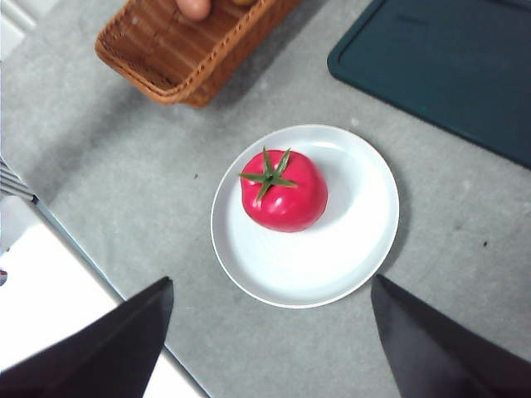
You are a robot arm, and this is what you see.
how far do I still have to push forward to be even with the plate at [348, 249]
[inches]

About 7.8in.

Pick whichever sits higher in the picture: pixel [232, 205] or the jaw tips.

Pixel [232, 205].

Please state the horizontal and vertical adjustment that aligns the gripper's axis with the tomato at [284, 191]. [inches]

0.4in right, then 1.6in down.

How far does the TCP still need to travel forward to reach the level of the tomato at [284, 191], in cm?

About 20.0cm.

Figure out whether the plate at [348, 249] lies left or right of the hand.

Right.

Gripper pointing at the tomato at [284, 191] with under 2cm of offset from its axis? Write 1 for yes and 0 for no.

0

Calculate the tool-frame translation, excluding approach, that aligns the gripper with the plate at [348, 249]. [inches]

2.8in right, then 3.8in down.

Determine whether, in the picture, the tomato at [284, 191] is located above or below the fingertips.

Above.

